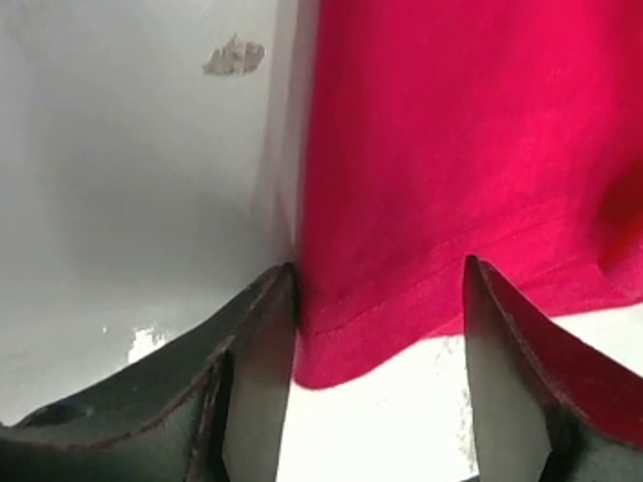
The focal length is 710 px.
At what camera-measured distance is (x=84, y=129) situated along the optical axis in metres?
0.118

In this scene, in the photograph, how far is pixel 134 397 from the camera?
0.277 feet

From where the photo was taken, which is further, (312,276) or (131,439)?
(312,276)

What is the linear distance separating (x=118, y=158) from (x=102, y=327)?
35 mm

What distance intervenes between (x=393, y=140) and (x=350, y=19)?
2.7cm

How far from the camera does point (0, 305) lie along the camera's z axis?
0.127m

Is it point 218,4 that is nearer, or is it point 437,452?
point 218,4

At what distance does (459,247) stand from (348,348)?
0.036 m

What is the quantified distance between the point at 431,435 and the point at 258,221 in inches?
4.01

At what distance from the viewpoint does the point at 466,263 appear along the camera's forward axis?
0.162 meters

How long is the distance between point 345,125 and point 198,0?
3.7 centimetres

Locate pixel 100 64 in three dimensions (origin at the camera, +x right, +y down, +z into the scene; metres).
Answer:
(-0.035, -0.028, 0.114)

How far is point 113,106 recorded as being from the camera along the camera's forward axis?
11.8 centimetres

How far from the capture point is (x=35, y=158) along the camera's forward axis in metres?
0.117

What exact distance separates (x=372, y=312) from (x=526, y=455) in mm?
86

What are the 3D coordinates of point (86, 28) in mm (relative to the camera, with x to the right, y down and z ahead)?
(-36, -33, 110)

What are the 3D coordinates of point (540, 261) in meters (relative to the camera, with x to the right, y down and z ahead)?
(0.059, 0.006, 0.188)

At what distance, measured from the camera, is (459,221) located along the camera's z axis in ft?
0.544

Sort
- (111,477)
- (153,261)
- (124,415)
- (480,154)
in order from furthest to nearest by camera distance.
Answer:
1. (480,154)
2. (153,261)
3. (124,415)
4. (111,477)

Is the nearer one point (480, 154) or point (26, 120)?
point (26, 120)

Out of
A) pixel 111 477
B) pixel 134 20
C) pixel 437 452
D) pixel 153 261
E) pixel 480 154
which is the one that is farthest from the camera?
pixel 437 452

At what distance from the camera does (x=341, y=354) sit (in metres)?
0.167

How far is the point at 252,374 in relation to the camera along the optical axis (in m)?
0.103
